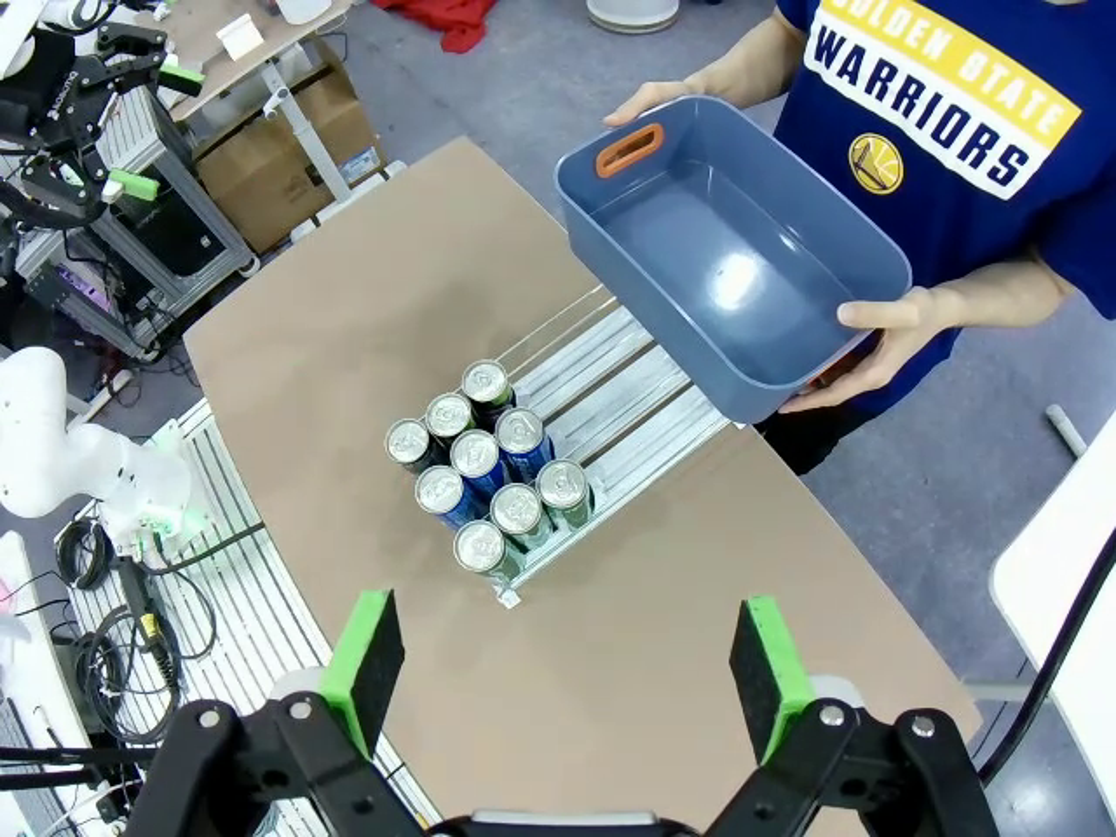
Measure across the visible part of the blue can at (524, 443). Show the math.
Actual span ≈ 4.7 cm
Endpoints: (506, 455), (544, 430)
Apparent span = √((544 − 506)² + (455 − 430)²) = 45 px
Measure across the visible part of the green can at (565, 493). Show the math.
Actual span ≈ 4.9 cm
Endpoints: (544, 504), (588, 482)
Apparent span = √((588 − 544)² + (504 − 482)²) = 49 px
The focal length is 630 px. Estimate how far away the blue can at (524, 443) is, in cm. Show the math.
Distance from the camera = focal length × actual span / apparent span = 630 × 4.7 / 45 = 65.8 cm
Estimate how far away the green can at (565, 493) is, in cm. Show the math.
Distance from the camera = focal length × actual span / apparent span = 630 × 4.9 / 49 = 63.0 cm
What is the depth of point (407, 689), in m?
0.714
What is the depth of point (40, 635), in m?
0.875
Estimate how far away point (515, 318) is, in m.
0.863
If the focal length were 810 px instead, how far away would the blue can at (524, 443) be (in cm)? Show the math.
Distance from the camera = focal length × actual span / apparent span = 810 × 4.7 / 45 = 84.6 cm
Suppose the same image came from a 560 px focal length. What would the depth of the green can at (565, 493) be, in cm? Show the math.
Distance from the camera = focal length × actual span / apparent span = 560 × 4.9 / 49 = 56.0 cm
